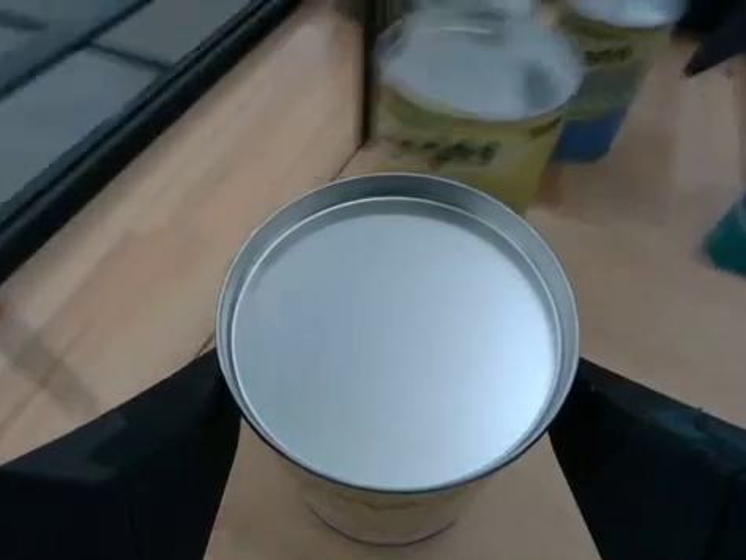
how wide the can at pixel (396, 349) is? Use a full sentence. To grasp the can at pixel (396, 349), the gripper must open about 64 mm.
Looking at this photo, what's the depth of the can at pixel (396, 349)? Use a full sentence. The camera is separated from the can at pixel (396, 349) by 90 mm.
